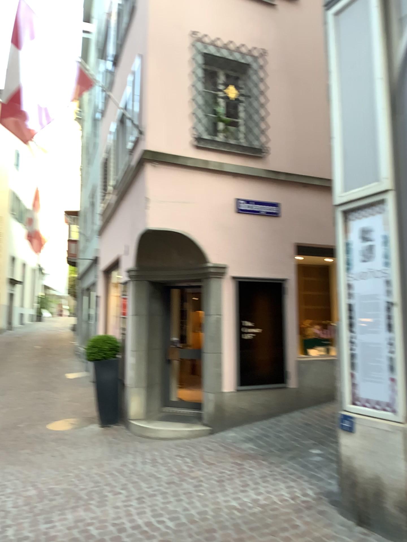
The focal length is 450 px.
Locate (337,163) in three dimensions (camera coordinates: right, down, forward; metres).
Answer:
(1.06, -0.80, 3.53)

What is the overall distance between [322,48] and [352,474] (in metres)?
3.95

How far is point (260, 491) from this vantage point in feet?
12.4

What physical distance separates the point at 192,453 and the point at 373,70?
409 cm

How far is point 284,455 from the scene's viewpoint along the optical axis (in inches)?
187

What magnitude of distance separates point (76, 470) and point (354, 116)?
4110 mm

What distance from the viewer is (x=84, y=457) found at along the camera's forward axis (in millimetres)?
4816

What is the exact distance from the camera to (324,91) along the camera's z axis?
4.83 m

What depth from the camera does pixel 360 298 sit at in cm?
338

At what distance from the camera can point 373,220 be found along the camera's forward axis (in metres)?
3.33

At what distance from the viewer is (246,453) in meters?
4.85

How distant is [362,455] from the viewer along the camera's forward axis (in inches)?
125

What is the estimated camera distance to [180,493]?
3.80 meters

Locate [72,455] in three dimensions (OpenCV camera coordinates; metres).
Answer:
(-1.42, 2.08, 4.89)

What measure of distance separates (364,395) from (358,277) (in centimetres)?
88

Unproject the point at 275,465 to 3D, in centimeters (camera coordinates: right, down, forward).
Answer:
(72, 197, 441)
